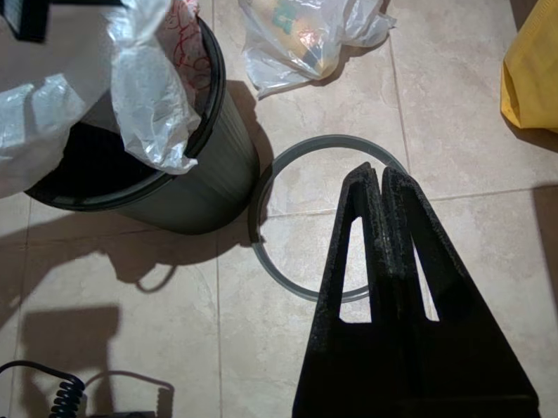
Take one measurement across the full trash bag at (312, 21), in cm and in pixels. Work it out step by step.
Real size: about 23.7 cm
Endpoints: (244, 21), (393, 21)
Size in pixels = 393 - 244 = 149 px
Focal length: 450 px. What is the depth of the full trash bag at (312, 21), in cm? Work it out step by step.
Distance from the camera = focal length * real size / size in pixels = 450 * 23.7 / 149 = 71.6 cm
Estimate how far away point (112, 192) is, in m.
0.451
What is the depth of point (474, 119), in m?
0.706
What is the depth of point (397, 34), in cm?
75.1
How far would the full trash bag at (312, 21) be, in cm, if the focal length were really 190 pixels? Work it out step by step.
Distance from the camera = focal length * real size / size in pixels = 190 * 23.7 / 149 = 30.2 cm
